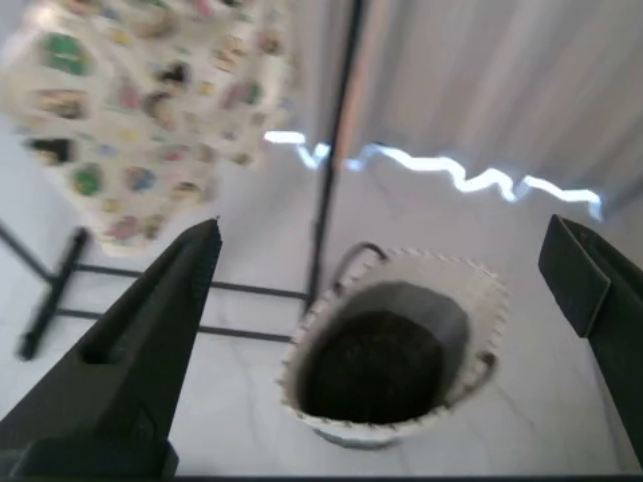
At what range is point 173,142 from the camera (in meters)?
0.67

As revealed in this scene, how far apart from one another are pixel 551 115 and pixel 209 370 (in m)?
1.33

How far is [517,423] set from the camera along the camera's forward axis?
3.940 feet

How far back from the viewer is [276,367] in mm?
1218

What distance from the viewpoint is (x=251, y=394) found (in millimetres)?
1178

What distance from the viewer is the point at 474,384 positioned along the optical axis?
2.512 feet

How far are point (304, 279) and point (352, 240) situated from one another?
0.22 m

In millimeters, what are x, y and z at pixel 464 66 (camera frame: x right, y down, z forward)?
(441, -539, 1309)

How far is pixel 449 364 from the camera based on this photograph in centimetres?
107.2

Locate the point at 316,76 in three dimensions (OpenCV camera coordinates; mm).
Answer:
(-13, -535, 1418)

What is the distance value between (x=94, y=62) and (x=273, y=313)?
0.90m

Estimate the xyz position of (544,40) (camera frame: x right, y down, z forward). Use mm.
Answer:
(635, -570, 1187)

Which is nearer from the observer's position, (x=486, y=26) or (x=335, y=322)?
(x=335, y=322)

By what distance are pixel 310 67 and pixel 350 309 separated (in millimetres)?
797

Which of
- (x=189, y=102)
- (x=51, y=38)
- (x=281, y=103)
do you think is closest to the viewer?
(x=51, y=38)

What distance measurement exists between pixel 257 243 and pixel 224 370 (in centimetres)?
40.9

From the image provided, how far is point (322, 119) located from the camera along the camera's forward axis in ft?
4.96

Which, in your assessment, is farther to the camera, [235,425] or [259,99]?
[235,425]

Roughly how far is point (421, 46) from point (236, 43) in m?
0.82

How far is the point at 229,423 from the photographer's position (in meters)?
1.14

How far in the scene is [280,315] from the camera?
4.255ft

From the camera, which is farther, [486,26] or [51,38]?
[486,26]

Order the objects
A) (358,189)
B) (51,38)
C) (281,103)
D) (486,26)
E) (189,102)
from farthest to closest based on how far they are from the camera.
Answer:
(358,189) > (486,26) > (281,103) > (189,102) > (51,38)
